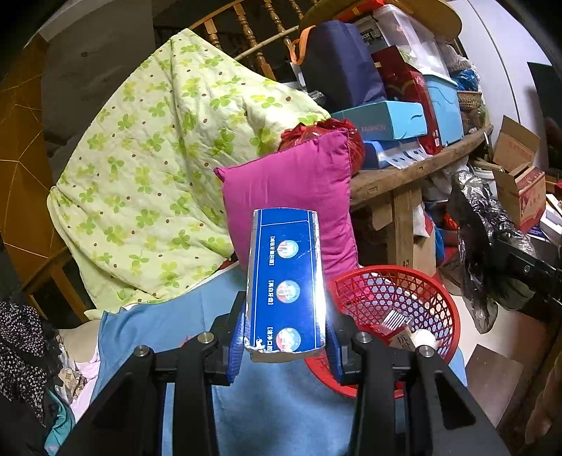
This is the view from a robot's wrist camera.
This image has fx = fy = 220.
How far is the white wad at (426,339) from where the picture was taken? It's about 235 mm away.
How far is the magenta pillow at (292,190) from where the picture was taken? It's about 394 mm away.
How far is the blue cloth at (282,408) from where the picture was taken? It's about 278 mm away.
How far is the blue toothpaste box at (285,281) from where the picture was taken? It's about 105 mm away.
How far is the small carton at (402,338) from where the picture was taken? It's about 230 mm away.
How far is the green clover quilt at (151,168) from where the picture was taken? It's about 921 mm away.
